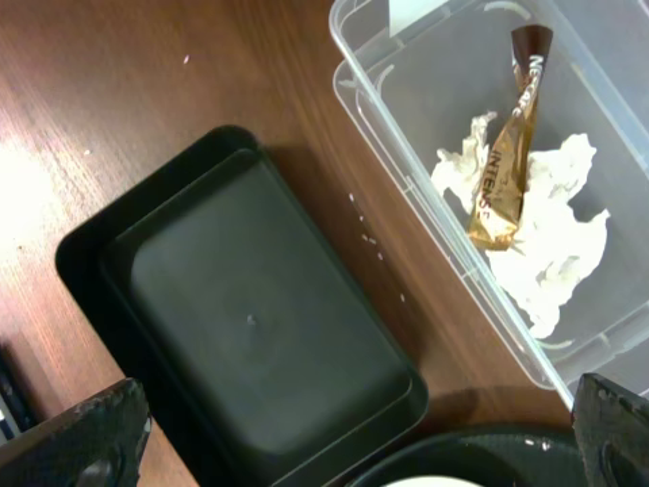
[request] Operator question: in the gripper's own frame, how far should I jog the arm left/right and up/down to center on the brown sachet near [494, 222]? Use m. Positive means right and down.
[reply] (0.098, 0.059)
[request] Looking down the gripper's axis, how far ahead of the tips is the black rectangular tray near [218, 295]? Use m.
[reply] 0.243
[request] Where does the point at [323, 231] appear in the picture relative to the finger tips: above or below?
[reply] above
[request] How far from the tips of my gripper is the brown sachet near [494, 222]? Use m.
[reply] 0.262
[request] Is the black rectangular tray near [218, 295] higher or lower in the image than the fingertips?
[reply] higher
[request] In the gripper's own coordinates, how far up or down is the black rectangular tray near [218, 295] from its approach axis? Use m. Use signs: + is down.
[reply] 0.129
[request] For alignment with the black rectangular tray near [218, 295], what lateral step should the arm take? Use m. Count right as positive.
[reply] -0.123
